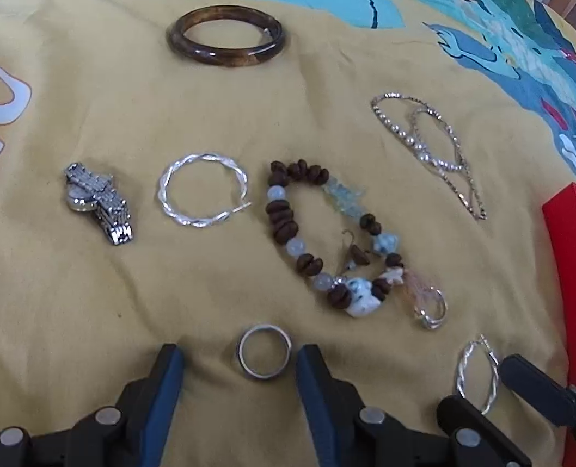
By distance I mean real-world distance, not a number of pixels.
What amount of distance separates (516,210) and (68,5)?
0.37m

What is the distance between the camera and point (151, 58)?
0.550 feet

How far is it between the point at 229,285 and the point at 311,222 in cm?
4.6

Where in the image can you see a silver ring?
[264, 352]

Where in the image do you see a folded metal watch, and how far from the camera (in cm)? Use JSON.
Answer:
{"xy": [100, 201], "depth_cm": 12.1}

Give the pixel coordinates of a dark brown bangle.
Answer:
(225, 35)

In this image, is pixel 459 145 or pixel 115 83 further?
pixel 459 145

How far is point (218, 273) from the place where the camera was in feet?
0.40

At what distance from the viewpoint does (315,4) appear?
0.25 meters

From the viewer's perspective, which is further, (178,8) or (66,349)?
(178,8)

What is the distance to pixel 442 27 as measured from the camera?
327 mm

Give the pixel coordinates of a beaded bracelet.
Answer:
(331, 237)

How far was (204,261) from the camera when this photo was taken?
12.3 centimetres

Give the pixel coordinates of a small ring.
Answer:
[430,309]

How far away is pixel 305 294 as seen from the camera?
0.420 feet

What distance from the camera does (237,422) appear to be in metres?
0.10

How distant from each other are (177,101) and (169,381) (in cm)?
13.5

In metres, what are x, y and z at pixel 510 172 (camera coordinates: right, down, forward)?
(0.177, -0.052, 0.219)

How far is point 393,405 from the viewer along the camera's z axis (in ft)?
0.38

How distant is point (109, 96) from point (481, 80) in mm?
331

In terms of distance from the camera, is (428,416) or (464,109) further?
(464,109)

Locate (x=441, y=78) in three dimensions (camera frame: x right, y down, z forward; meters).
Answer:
(0.136, -0.135, 0.246)
